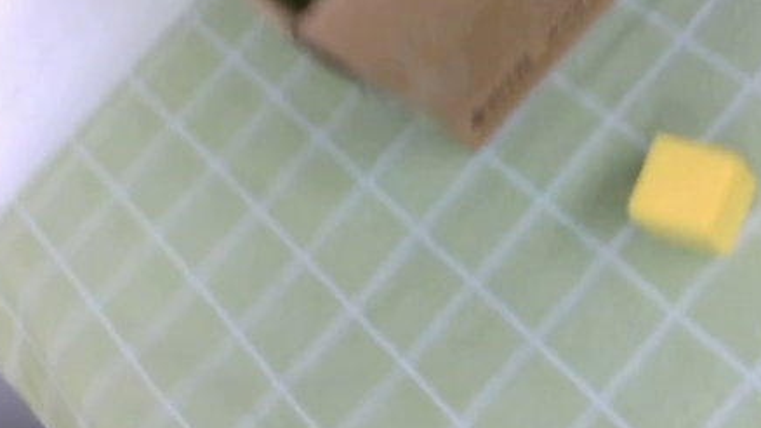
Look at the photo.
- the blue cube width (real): no blue cube in view
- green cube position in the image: no green cube in view
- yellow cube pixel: (694,192)
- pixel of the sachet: no sachet visible
